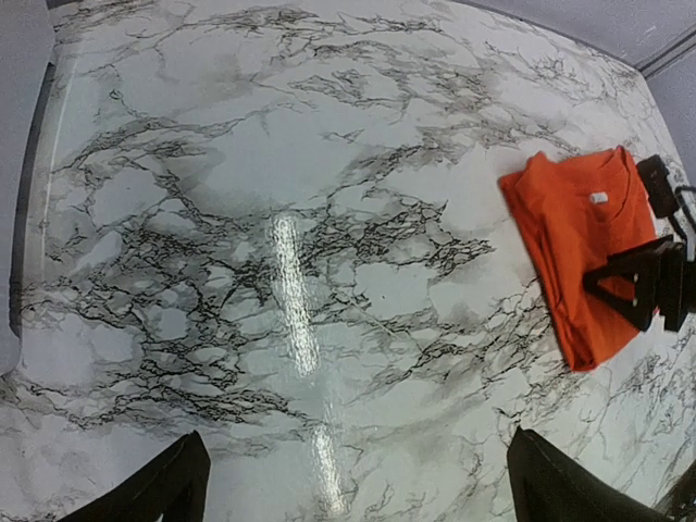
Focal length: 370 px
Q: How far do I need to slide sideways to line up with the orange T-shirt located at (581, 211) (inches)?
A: right 9.2 inches
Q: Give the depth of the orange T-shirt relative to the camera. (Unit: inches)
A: about 13.0 inches
